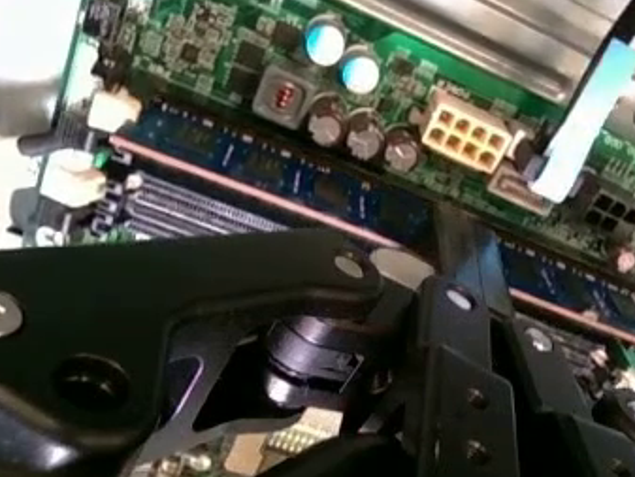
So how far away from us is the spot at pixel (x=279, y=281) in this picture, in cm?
10.0cm
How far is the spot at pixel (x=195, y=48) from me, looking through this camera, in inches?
6.6in
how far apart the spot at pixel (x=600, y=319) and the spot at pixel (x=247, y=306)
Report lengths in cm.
10.4cm
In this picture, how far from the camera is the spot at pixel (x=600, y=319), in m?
0.166m
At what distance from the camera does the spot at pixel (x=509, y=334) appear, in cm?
12.0cm
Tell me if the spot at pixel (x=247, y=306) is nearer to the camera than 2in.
no
